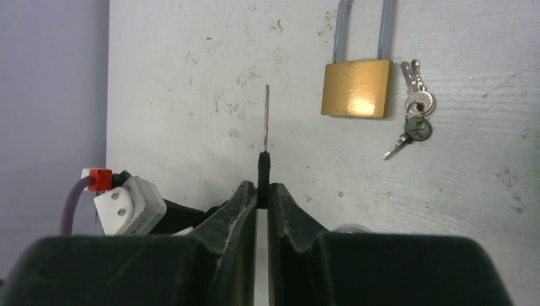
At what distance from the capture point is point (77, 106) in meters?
0.647

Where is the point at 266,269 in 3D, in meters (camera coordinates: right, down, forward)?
(-0.002, 0.138, 0.324)

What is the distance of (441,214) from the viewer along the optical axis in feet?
0.659

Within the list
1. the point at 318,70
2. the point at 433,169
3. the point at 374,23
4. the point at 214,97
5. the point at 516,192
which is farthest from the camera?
the point at 214,97

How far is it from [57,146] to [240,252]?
744 mm

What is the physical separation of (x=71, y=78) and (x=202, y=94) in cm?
43.8

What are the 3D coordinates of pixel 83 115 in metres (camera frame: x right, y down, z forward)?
(-0.447, -0.089, 0.662)

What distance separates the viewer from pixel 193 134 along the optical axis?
16.30 inches

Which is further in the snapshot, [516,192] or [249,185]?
[516,192]

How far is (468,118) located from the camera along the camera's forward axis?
18.7 cm

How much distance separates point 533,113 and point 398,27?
0.106 meters

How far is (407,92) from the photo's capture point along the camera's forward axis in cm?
21.2

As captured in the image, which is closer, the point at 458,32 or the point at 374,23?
the point at 458,32

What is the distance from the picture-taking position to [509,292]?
0.581 ft

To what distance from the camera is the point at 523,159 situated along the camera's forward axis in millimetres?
170

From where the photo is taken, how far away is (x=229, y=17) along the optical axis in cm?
34.9

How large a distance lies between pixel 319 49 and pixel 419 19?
3.40 inches

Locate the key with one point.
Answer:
(263, 162)
